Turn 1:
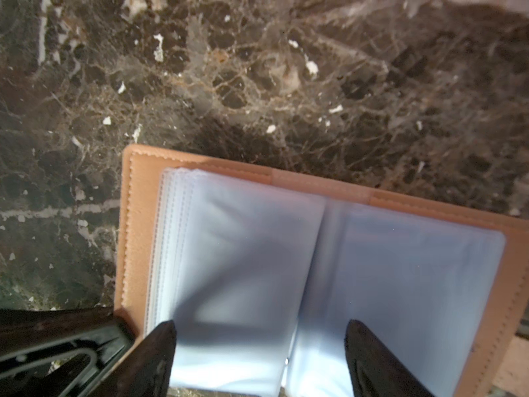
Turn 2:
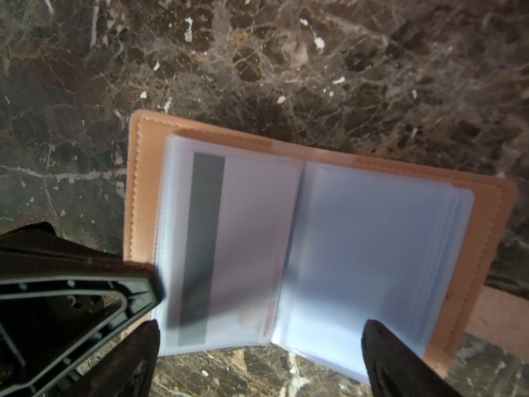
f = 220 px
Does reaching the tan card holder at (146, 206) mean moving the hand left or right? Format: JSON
{"result": "left"}
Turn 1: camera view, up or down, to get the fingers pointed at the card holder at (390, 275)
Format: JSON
{"result": "up"}
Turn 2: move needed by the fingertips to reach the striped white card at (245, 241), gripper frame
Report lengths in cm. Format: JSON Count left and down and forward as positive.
{"left_cm": 0.4, "down_cm": -2.9, "forward_cm": 2.2}
